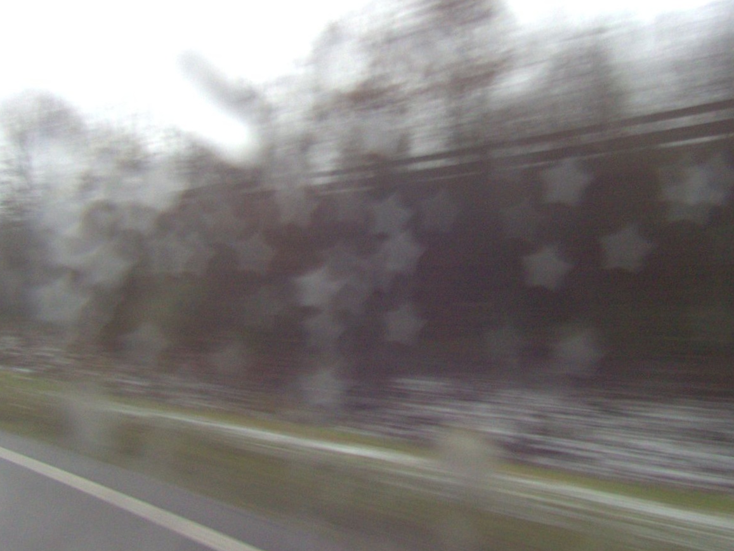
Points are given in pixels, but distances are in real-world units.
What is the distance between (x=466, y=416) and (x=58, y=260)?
18.5 meters

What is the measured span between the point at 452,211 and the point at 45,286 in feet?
58.1

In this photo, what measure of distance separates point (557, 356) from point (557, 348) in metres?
0.36

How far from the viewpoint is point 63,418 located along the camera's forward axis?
33.4 feet

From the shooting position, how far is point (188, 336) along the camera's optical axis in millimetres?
14849

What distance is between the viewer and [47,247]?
24556mm

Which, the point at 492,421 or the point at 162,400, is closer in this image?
the point at 492,421

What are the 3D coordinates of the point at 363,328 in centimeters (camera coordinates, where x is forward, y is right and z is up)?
(1344, -6, -111)

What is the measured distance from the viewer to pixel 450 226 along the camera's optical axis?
12015 millimetres

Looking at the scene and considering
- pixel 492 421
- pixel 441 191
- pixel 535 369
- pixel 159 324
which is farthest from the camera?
pixel 159 324

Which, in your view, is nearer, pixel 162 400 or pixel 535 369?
pixel 535 369

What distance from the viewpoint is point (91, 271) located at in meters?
18.8

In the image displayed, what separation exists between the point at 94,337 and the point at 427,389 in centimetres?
1233

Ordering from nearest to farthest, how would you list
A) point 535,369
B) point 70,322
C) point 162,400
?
point 535,369, point 162,400, point 70,322

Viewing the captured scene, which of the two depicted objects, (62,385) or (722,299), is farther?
(62,385)

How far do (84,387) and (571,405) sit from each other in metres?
12.0

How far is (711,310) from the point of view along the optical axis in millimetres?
9613

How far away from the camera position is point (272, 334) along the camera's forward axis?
14488 mm

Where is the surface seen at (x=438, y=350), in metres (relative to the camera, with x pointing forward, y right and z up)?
(11.25, 1.28, -1.30)

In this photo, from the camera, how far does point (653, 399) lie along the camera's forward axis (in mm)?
8391

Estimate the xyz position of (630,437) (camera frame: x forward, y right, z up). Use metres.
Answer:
(7.90, 3.30, -1.98)

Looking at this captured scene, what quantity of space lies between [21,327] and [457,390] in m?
17.9

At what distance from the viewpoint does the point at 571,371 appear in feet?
31.9
